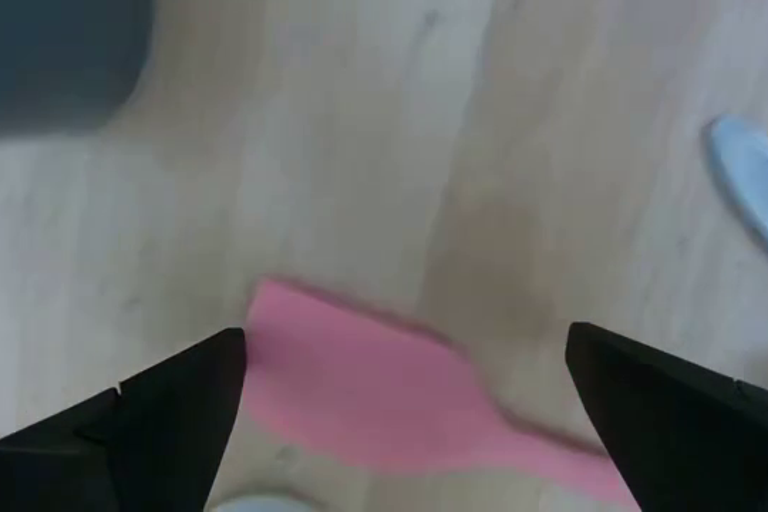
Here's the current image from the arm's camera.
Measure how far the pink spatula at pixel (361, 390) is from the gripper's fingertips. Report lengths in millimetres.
It measures 15 mm.
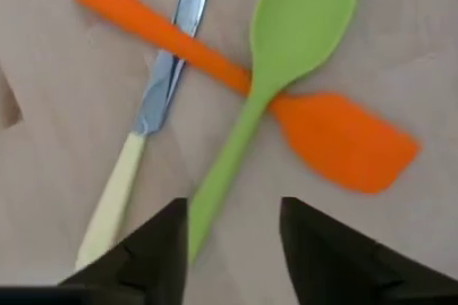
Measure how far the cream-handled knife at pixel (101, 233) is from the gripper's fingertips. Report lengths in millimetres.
It measures 155 mm.
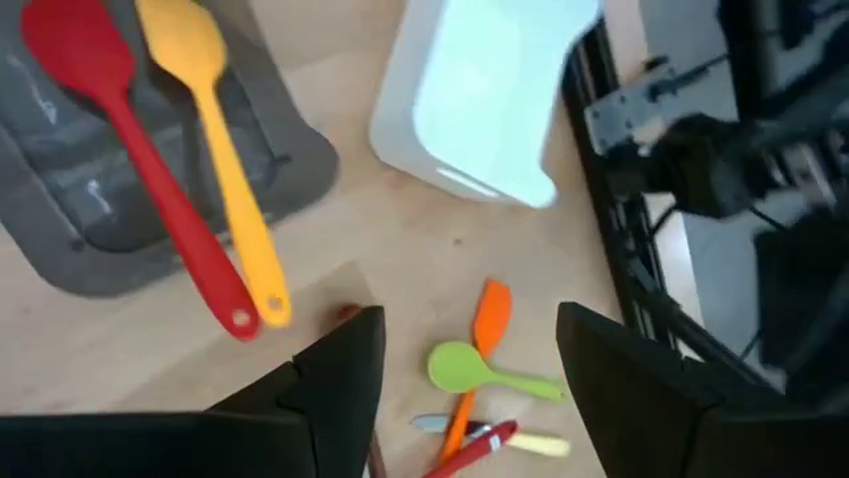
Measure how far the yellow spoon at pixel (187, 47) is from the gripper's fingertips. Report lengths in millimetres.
It measures 236 mm.
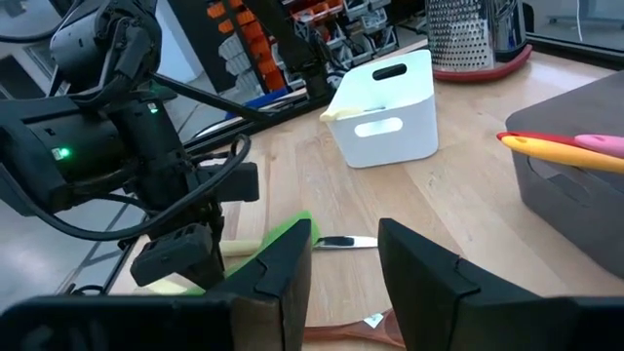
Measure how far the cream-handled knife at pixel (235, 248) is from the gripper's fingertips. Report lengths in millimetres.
It measures 304 mm.
